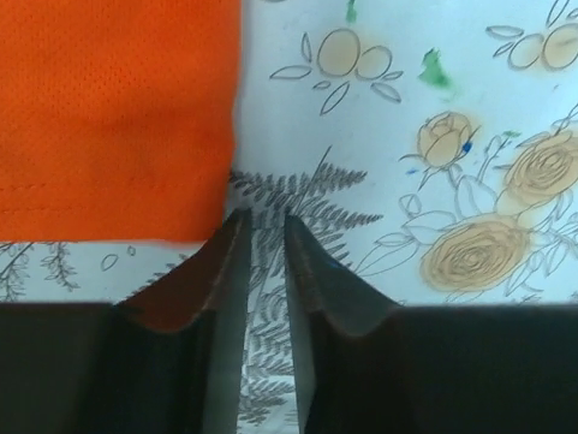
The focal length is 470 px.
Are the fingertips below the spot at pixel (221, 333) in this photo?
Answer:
No.
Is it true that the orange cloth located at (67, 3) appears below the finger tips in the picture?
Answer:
No.
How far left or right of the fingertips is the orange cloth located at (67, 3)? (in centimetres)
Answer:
4.2 centimetres to the left.
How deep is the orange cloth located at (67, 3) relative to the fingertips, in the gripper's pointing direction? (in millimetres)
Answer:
About 8 millimetres.
